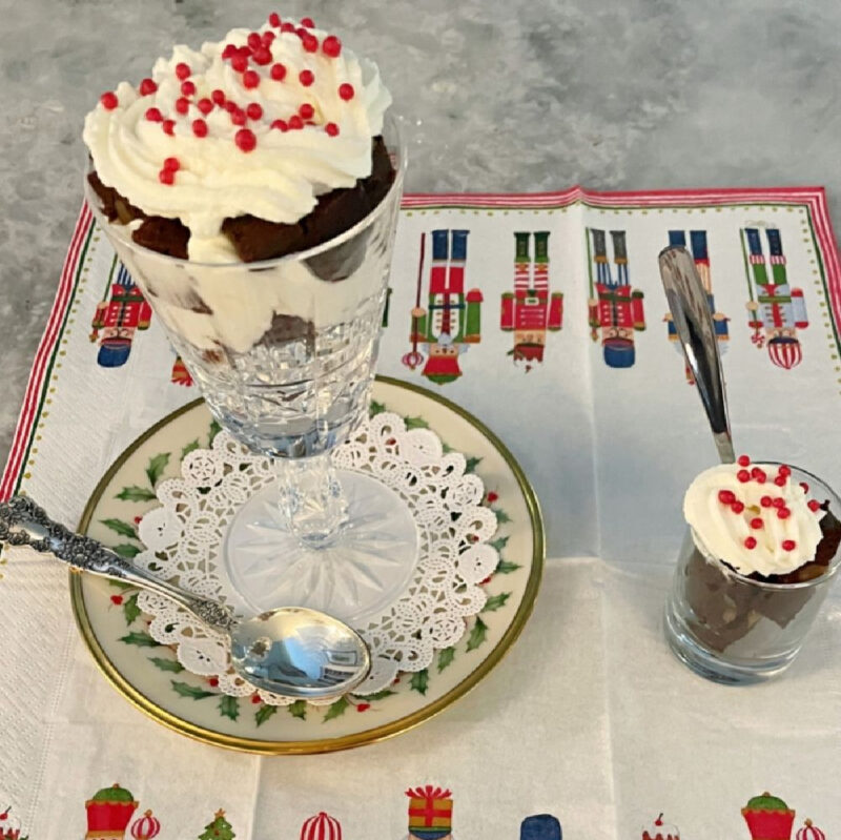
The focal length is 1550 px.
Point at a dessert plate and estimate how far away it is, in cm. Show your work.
Pixel: (348, 714)
Opposite edges: (79, 626), (541, 562)
Apparent size = √((541 - 79)² + (626 - 562)²) = 466 px
Real size ≈ 15.6 cm
Depth = focal length × real size / apparent size = 1550 × 15.6 / 466 = 51.9 cm
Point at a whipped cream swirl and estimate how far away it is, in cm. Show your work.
Pixel: (216, 141)
Opposite edges: (96, 166), (388, 95)
Apparent size = √((388 - 96)² + (166 - 95)²) = 301 px
Real size ≈ 8.7 cm
Depth = focal length × real size / apparent size = 1550 × 8.7 / 301 = 44.8 cm
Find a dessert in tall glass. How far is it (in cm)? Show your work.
Pixel: (269, 282)
Opposite edges: (223, 42), (336, 614)
Apparent size = √((336 - 223)² + (614 - 42)²) = 583 px
Real size ≈ 17.3 cm
Depth = focal length × real size / apparent size = 1550 × 17.3 / 583 = 46.0 cm
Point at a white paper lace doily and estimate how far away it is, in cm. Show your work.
Pixel: (365, 453)
Opposite edges: (135, 560), (491, 535)
Apparent size = √((491 - 135)² + (560 - 535)²) = 357 px
Real size ≈ 12.7 cm
Depth = focal length × real size / apparent size = 1550 × 12.7 / 357 = 55.1 cm
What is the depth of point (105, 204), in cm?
46.1
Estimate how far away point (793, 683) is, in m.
0.51
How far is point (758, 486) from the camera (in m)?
0.49
